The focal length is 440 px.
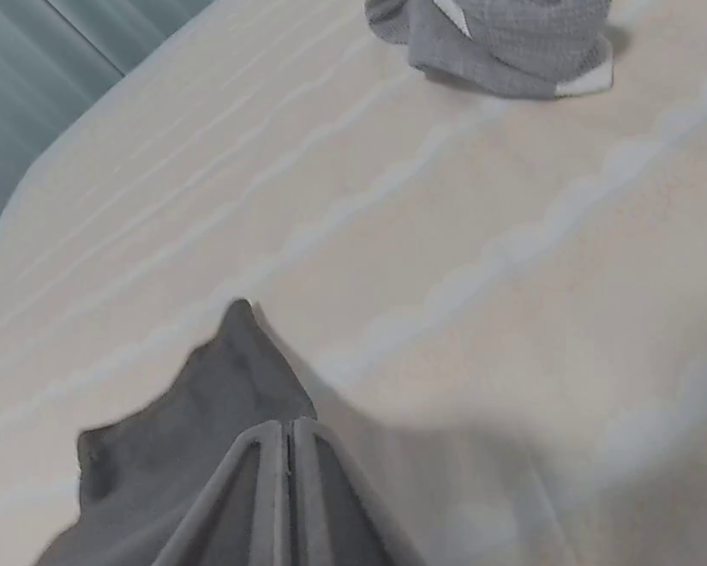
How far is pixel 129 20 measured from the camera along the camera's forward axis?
111.5 centimetres

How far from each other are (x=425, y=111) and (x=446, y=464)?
0.18m

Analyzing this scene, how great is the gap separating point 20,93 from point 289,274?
1636 millimetres

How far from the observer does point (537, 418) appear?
0.442ft

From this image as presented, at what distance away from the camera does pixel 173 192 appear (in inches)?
14.10

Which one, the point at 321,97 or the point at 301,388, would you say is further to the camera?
the point at 321,97

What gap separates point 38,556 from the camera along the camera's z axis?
7.74 inches

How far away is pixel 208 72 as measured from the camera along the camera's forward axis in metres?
0.51

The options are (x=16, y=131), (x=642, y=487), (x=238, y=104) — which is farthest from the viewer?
(x=16, y=131)

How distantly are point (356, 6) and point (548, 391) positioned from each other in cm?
37.4

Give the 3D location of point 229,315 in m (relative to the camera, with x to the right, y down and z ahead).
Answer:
(-0.061, 0.017, 0.217)

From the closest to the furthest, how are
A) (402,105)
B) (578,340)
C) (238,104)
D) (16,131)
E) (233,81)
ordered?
(578,340) < (402,105) < (238,104) < (233,81) < (16,131)

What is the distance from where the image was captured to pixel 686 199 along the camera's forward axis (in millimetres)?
138

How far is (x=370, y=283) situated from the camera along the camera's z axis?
7.70 inches

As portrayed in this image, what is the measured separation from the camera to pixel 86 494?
19.1 cm

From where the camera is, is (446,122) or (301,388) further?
(446,122)

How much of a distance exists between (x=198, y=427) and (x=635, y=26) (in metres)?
0.28

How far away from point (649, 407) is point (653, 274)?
0.139 ft

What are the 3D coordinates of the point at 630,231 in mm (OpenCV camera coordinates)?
(97, -15, 145)

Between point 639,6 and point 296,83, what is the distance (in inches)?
10.08

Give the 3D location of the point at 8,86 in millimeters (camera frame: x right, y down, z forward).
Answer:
(-1217, -663, 1169)

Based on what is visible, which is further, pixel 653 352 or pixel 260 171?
pixel 260 171

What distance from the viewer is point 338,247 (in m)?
0.22
